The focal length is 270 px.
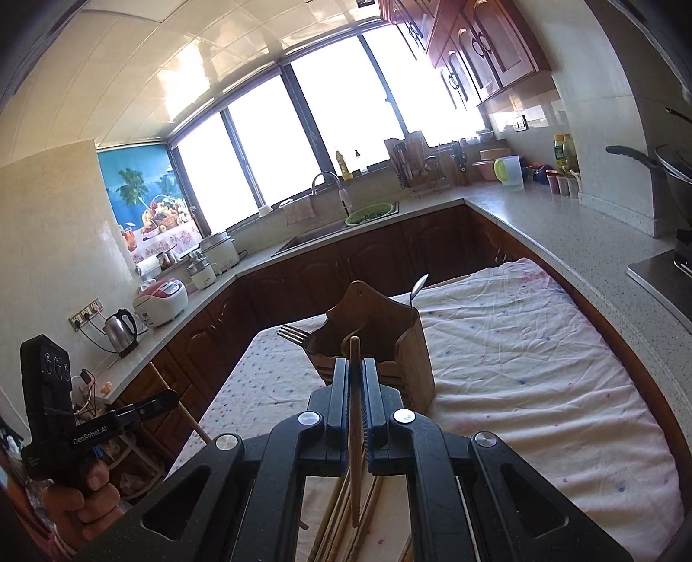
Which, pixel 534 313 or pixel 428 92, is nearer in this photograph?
pixel 534 313

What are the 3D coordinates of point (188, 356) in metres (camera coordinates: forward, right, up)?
(1.107, -0.799, -0.293)

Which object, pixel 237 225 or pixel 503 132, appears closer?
pixel 503 132

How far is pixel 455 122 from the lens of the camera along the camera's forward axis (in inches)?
60.67

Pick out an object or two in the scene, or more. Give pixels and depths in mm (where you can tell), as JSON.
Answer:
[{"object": "holder", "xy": [381, 342], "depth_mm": 338}, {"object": "kettle", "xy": [121, 331]}]

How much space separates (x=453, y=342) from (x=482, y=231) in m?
0.81

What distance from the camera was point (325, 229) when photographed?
1.77 m

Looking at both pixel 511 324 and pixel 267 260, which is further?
pixel 267 260

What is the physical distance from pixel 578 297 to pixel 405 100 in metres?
1.88

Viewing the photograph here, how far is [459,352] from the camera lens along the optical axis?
40.3 centimetres

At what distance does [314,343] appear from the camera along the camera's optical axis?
1.174 ft

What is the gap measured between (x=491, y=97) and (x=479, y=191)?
50.3 cm

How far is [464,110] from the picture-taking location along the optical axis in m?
1.23

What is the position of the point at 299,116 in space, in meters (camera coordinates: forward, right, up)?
(1.707, -0.406, 1.409)

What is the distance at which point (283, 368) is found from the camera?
555 mm

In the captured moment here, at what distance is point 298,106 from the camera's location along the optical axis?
5.473 feet

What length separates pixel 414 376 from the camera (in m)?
0.30

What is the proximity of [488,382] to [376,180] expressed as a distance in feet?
5.39
